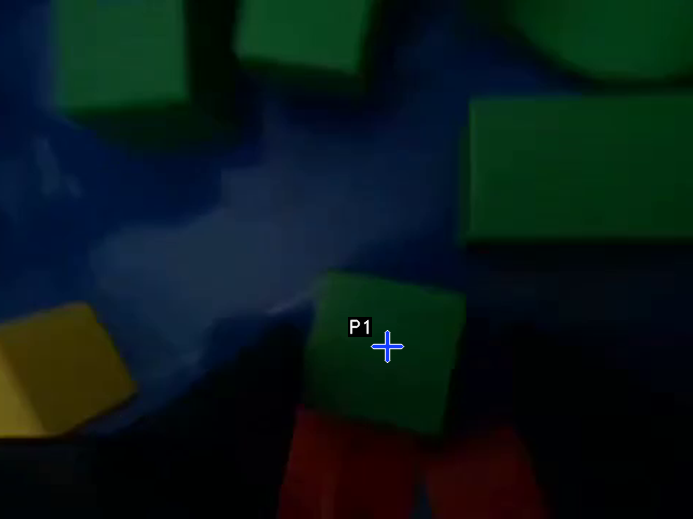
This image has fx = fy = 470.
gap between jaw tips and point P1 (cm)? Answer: Something like 0.6 cm.
